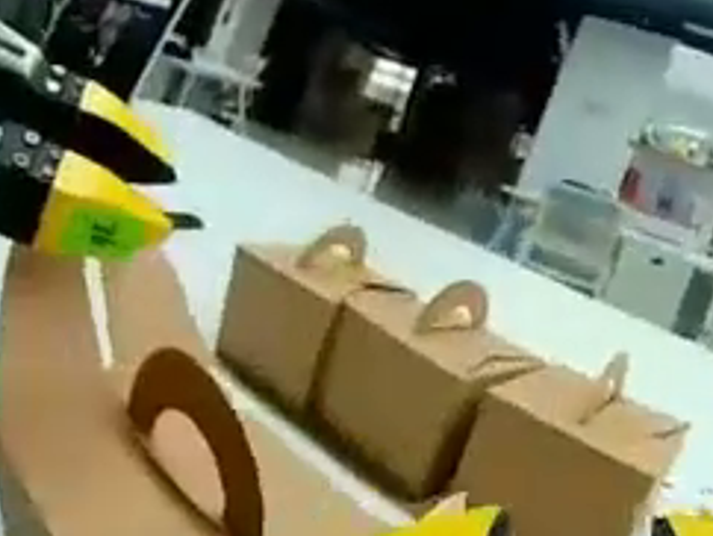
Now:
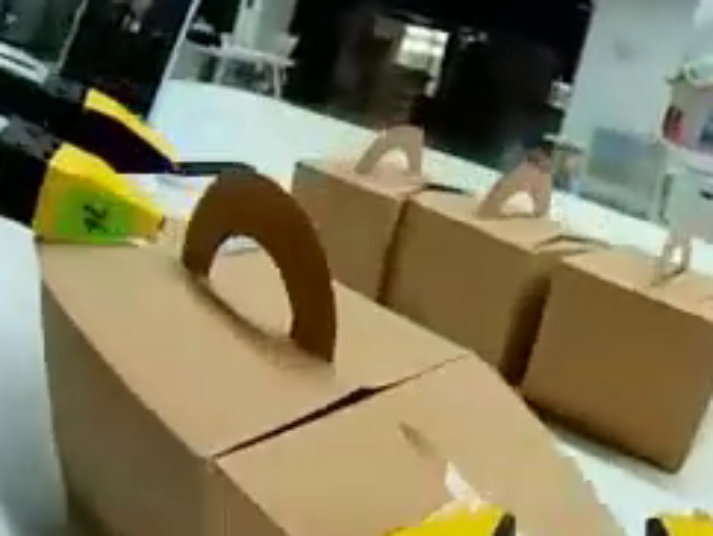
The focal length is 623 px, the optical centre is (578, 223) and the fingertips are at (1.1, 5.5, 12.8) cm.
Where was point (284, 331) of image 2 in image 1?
[217, 514]
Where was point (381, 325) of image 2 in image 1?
[307, 479]
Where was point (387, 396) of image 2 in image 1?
out of view
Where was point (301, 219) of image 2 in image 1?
[226, 402]
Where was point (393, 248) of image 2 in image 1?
[327, 346]
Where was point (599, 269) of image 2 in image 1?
[528, 401]
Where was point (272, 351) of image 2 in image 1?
[207, 529]
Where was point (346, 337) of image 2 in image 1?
[272, 519]
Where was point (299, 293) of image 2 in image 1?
[229, 476]
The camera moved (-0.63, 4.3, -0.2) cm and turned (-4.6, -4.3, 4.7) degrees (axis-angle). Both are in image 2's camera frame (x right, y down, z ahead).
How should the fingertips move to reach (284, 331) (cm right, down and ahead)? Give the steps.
Same point in image 1: (217, 514)
Lens distortion: too large to triangulate
Depth ≈ 14.8 cm
Right of the camera ≈ -7.7 cm
Down from the camera ≈ 2.8 cm
From the fingertips = (right, down, depth) - fingertips = (-7.7, 2.8, 14.8) - (1.1, 5.5, 12.8) = (-8.8, -2.7, 2.0) cm
Between the fingers? no
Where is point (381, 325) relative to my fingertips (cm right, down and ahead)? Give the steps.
Same point in image 1: (307, 479)
Lens distortion: too large to triangulate
Depth ≈ 17.3 cm
Right of the camera ≈ -5.7 cm
Down from the camera ≈ 3.0 cm
From the fingertips = (right, down, depth) - fingertips = (-5.7, 3.0, 17.3) - (1.1, 5.5, 12.8) = (-6.8, -2.5, 4.5) cm
Between the fingers? no
